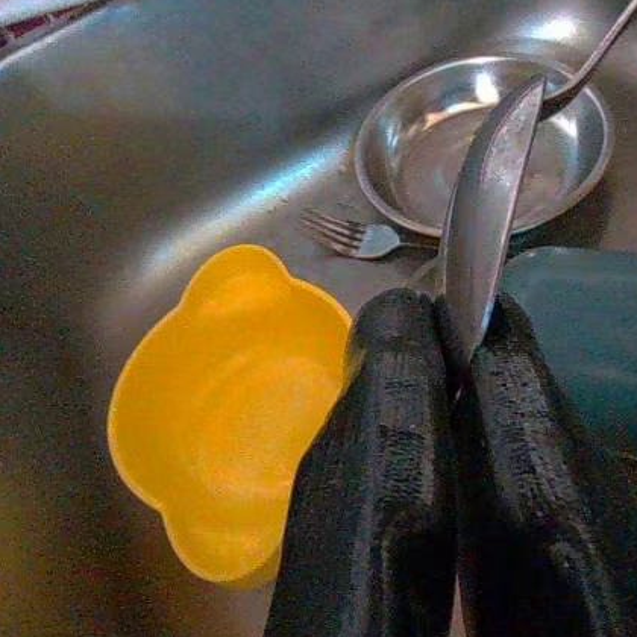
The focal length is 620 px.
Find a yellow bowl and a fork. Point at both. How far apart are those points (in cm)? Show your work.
Yellow bowl: at (225, 393), depth ≈ 27.6 cm
Fork: at (357, 240), depth ≈ 34.6 cm
Offset across the image ≈ 9.2 cm
Depth offset = 34.6 - 27.6 = 7.0 cm
Straight-line distance = sqrt(offset across the image^2 + depth offset^2) = sqrt(9.2^2 + 7.0^2) = 11.6 cm
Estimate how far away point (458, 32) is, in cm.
36.7
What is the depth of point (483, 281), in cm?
8.4
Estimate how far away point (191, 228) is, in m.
0.336
